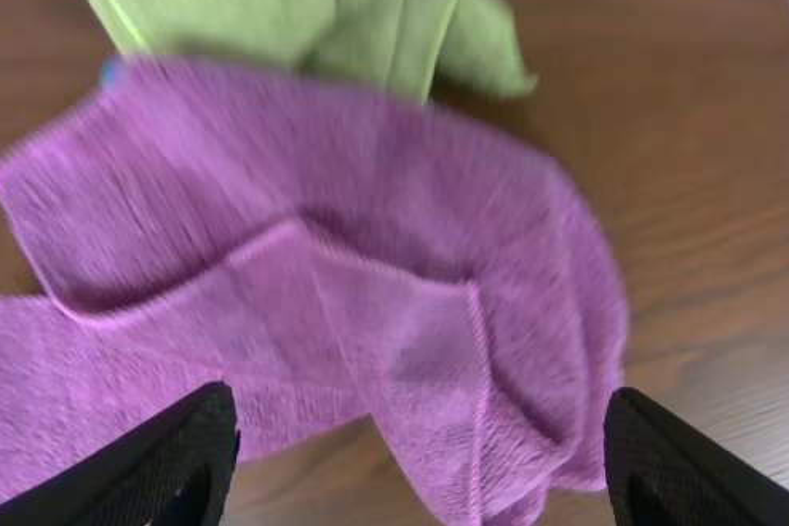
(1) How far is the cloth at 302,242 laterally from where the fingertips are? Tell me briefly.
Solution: Roughly 4.7 cm left.
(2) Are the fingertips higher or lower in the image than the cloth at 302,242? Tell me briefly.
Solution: The fingertips are lower in the image.
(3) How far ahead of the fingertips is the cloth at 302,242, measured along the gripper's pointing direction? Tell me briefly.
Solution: Looks like 11.9 cm.
